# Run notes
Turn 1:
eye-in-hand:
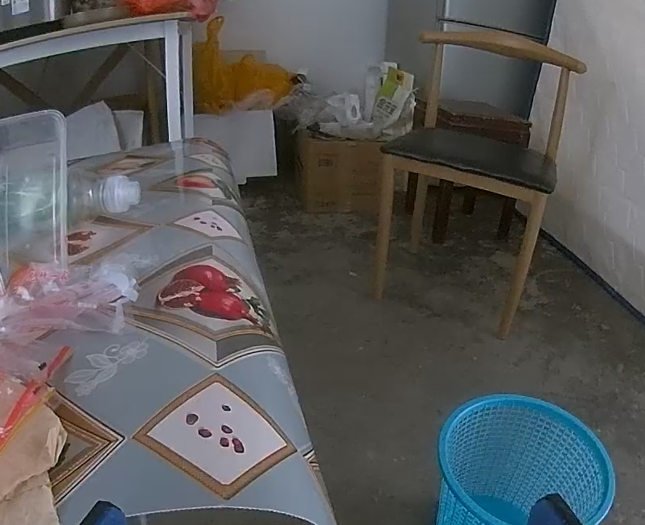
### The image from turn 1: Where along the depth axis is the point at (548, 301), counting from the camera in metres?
1.36 m

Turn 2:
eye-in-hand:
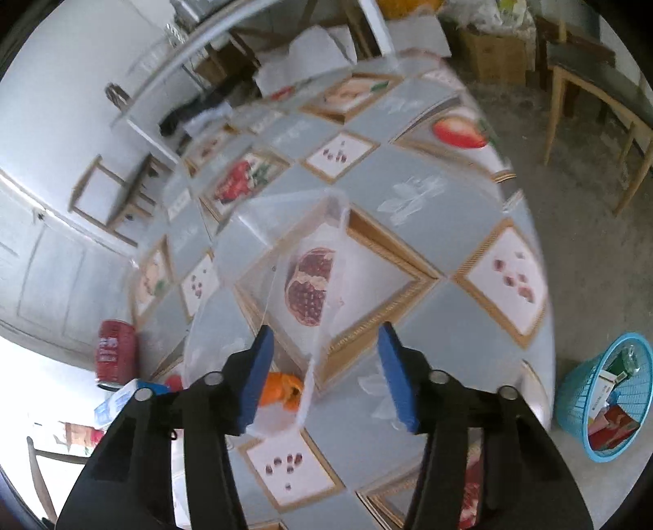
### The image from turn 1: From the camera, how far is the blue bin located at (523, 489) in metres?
0.67 m

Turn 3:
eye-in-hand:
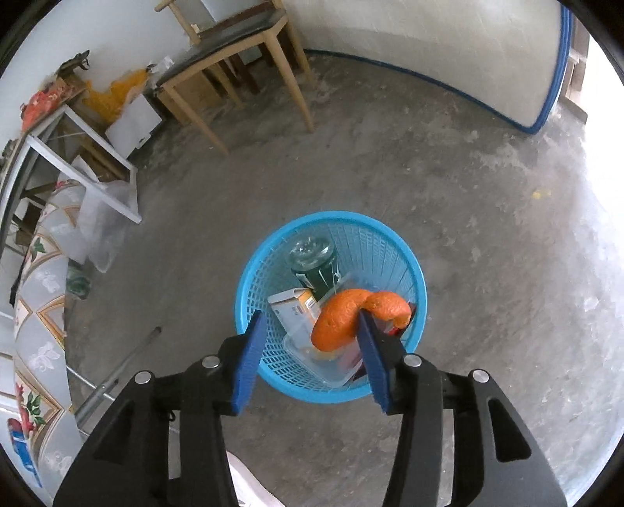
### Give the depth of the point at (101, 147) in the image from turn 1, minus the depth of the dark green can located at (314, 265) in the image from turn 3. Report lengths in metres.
1.28 m

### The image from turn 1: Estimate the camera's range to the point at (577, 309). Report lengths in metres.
1.34 m

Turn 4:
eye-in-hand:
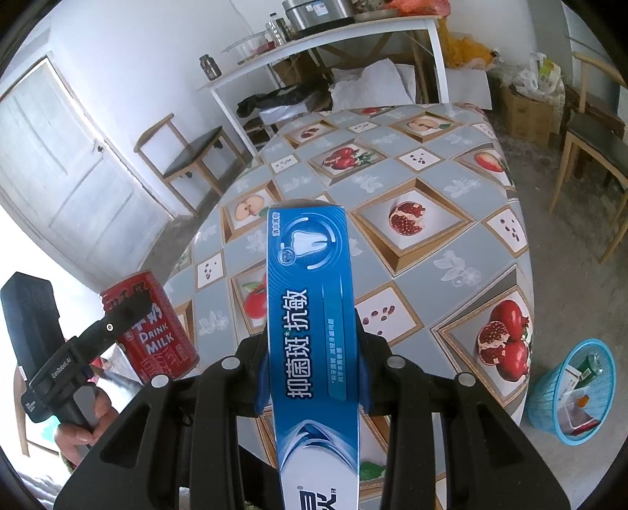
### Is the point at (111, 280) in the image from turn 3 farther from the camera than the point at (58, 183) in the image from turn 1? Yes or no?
yes

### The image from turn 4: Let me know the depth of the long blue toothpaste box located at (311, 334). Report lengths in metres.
0.09 m

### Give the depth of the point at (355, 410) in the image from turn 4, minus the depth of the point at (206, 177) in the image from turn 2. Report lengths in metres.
-0.29 m

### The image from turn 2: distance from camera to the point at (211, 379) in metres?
0.07 m

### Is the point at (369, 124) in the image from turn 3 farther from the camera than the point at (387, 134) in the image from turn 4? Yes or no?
yes

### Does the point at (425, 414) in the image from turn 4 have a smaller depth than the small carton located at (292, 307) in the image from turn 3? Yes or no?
yes

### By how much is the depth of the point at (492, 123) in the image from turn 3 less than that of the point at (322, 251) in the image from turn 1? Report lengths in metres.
1.02 m

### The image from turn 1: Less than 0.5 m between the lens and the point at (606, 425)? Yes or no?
no

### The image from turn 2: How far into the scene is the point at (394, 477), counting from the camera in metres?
0.11 m

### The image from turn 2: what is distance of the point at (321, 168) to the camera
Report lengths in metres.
0.25 m

